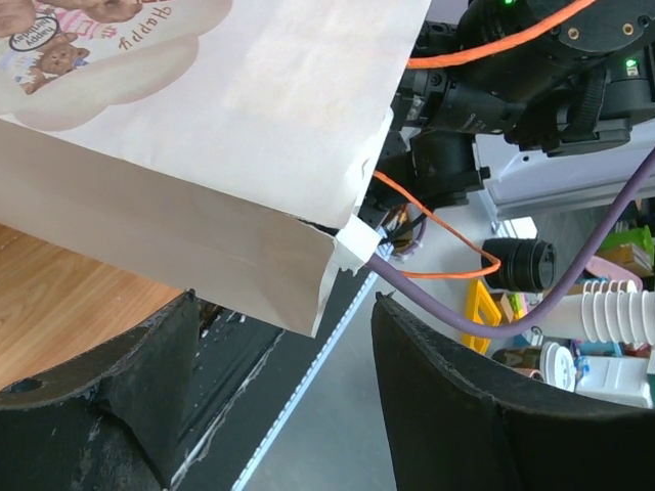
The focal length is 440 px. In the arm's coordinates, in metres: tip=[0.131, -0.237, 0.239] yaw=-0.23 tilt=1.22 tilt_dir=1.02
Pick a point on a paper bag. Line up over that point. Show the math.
Paper bag: pixel (156, 130)
Where the gripper would land: (80, 322)
Gap right in the picture ≈ -0.045 m, after correcting for the viewing angle (in raw pixels, the point is right of the landing spot)
Gap up in the picture ≈ 0.052 m
Picture right, in the arm's axes = (cos(yaw), sin(yaw)) = (cos(-0.23), sin(-0.23)) = (0.974, -0.228)
Picture up, in the arm's axes = (-sin(yaw), cos(yaw)) = (0.228, 0.974)
Move = gap right × picture right + gap up × picture up = -0.045 × (0.974, -0.228) + 0.052 × (0.228, 0.974) = (-0.032, 0.061) m
Target = tip + move = (0.131, -0.237) + (-0.032, 0.061) = (0.099, -0.176) m
Length of the move = √((-0.032)² + 0.061²) = 0.069 m
Lined up before moving (within 0.02 m)? 0.069 ≥ 0.02, so no
